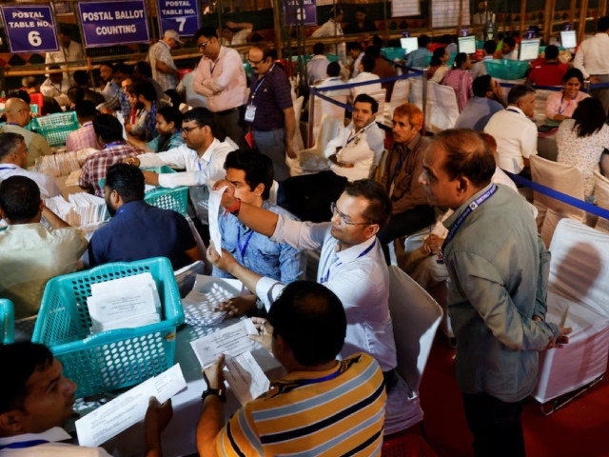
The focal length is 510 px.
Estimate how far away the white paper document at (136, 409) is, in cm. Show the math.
Edge pixels: (78, 438), (184, 376)
Actual size ≈ 36.5 cm
Size in the image = √((184 - 78)² + (438 - 376)²) = 123 px
Depth = focal length · actual size / size in the image = 510 · 36.5 / 123 = 151.3 cm
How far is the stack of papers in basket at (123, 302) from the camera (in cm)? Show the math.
Edge pixels: (88, 310), (159, 296)
Actual size ≈ 25.9 cm
Size in the image = √((159 - 88)² + (310 - 296)²) = 72 px
Depth = focal length · actual size / size in the image = 510 · 25.9 / 72 = 183.5 cm
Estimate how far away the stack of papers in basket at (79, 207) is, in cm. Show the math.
Edge pixels: (46, 206), (103, 198)
Actual size ≈ 34.9 cm
Size in the image = √((103 - 46)² + (206 - 198)²) = 58 px
Depth = focal length · actual size / size in the image = 510 · 34.9 / 58 = 306.9 cm
